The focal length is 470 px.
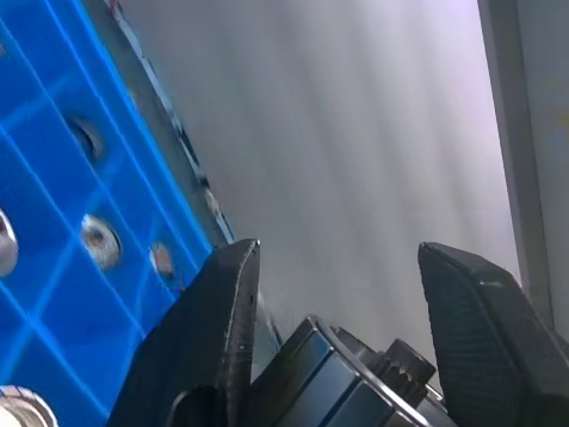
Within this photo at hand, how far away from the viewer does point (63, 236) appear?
0.195 meters

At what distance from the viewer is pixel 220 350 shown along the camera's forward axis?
63 mm

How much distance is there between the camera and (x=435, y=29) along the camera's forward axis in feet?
1.917

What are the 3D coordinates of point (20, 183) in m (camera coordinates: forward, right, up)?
(0.182, -0.102, 0.012)

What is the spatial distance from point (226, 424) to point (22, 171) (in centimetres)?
15.7

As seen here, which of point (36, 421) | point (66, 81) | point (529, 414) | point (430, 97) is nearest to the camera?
point (529, 414)

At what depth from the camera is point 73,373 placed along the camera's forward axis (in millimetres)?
167

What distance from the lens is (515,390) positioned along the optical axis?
0.198 ft

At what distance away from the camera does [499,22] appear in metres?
0.472

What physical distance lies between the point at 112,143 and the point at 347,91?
0.423 m

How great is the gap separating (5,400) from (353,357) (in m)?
0.121

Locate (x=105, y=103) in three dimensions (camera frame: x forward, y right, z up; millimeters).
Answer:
(276, -106, 65)

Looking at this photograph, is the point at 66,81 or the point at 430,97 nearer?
the point at 66,81

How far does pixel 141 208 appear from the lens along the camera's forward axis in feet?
0.991

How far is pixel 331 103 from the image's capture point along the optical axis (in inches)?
25.48

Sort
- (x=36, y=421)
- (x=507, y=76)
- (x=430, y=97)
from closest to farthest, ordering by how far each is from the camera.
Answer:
(x=36, y=421)
(x=507, y=76)
(x=430, y=97)

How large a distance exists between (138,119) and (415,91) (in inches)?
17.89

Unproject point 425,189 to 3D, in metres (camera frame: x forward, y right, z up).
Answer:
(0.718, 0.217, 0.037)

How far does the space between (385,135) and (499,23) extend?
0.231 metres

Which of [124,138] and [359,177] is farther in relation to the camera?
[359,177]

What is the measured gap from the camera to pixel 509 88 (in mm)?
514

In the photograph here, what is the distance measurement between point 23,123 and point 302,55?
45.6cm

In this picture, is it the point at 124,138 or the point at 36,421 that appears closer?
the point at 36,421
